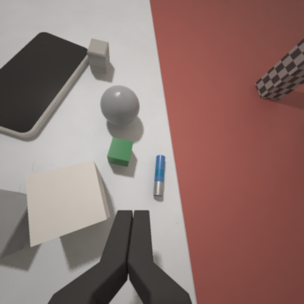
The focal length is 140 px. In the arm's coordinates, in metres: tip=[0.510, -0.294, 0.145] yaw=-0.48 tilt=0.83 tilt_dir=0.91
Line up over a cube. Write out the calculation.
Cube: at (65, 201)
Going straight down, the gripper lands at: (128, 215)
Gap right in the image ~ -0.046 m
Gap up in the image ~ 0.012 m
Image right, in the arm's axes = (cos(yaw), sin(yaw)) = (cos(-0.48), sin(-0.48)) = (0.887, -0.462)
Image up, in the arm's axes = (-sin(yaw), cos(yaw)) = (0.462, 0.887)
Move = gap right * image right + gap up * image up = -0.046 * (0.887, -0.462) + 0.012 * (0.462, 0.887) = (-0.035, 0.032) m
Target = tip + move = (0.510, -0.294) + (-0.035, 0.032) = (0.475, -0.262) m
Length of the move = sqrt((-0.035)**2 + 0.032**2) = 0.047 m
Lined up before the move (within 0.02 m)? 0.047 >= 0.02, so no
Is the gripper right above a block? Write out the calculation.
Block: at (13, 222)
Going straight down, the gripper lands at: (128, 215)
Gap right in the image ~ -0.081 m
Gap up in the image ~ -0.002 m
Image right, in the arm's axes = (cos(yaw), sin(yaw)) = (cos(-0.48), sin(-0.48)) = (0.887, -0.462)
Image up, in the arm's axes = (-sin(yaw), cos(yaw)) = (0.462, 0.887)
Move = gap right * image right + gap up * image up = -0.081 * (0.887, -0.462) + (-0.002) * (0.462, 0.887) = (-0.073, 0.036) m
Target = tip + move = (0.510, -0.294) + (-0.073, 0.036) = (0.437, -0.258) m
Length of the move = sqrt((-0.073)**2 + 0.036**2) = 0.081 m
Lined up (within 0.02 m)? 0.081 >= 0.02, so no
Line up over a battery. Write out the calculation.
Battery: at (159, 176)
Going straight down, the gripper lands at: (128, 215)
Gap right in the image ~ 0.029 m
Gap up in the image ~ 0.039 m
Image right, in the arm's axes = (cos(yaw), sin(yaw)) = (cos(-0.48), sin(-0.48)) = (0.887, -0.462)
Image up, in the arm's axes = (-sin(yaw), cos(yaw)) = (0.462, 0.887)
Move = gap right * image right + gap up * image up = 0.029 * (0.887, -0.462) + 0.039 * (0.462, 0.887) = (0.044, 0.021) m
Target = tip + move = (0.510, -0.294) + (0.044, 0.021) = (0.554, -0.273) m
Length of the move = sqrt(0.044**2 + 0.021**2) = 0.049 m
Lined up before the move (within 0.02 m)? 0.049 >= 0.02, so no
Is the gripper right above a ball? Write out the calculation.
Ball: at (119, 105)
Going straight down, the gripper lands at: (128, 215)
Gap right in the image ~ -0.016 m
Gap up in the image ~ 0.101 m
Image right, in the arm's axes = (cos(yaw), sin(yaw)) = (cos(-0.48), sin(-0.48)) = (0.887, -0.462)
Image up, in the arm's axes = (-sin(yaw), cos(yaw)) = (0.462, 0.887)
Move = gap right * image right + gap up * image up = -0.016 * (0.887, -0.462) + 0.101 * (0.462, 0.887) = (0.032, 0.097) m
Target = tip + move = (0.510, -0.294) + (0.032, 0.097) = (0.542, -0.197) m
Length of the move = sqrt(0.032**2 + 0.097**2) = 0.102 m
Lined up (within 0.02 m)? 0.102 >= 0.02, so no
